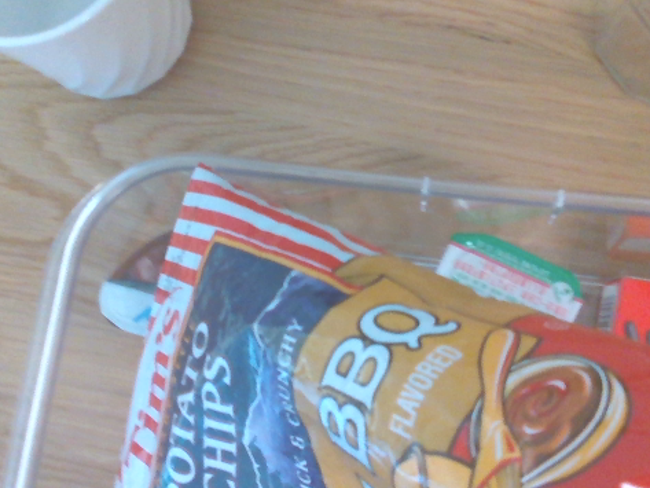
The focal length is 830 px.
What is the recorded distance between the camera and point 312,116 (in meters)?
0.340

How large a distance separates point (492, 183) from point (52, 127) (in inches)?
7.23

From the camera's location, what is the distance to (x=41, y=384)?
0.877 ft

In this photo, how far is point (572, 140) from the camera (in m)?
0.328

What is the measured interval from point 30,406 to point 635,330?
204 mm

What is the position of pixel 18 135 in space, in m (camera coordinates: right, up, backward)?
(-0.130, 0.046, -0.353)

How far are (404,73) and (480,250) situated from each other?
3.61 inches

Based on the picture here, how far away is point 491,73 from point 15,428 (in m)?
0.240

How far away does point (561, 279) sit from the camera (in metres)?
0.281

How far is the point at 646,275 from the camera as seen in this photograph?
1.037ft

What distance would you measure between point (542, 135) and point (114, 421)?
0.204 m

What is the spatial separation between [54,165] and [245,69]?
0.090 meters

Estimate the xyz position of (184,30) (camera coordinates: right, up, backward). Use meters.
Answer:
(-0.056, 0.085, -0.334)

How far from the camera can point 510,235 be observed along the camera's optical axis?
1.033 feet

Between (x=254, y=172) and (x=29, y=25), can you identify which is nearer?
(x=254, y=172)

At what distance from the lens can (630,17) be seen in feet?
0.944

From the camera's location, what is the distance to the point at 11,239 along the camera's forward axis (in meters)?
0.348

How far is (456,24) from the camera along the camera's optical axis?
0.338 metres

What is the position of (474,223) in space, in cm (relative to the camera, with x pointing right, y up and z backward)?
(5.5, 0.8, -31.0)

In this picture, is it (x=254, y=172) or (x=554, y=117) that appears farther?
(x=554, y=117)
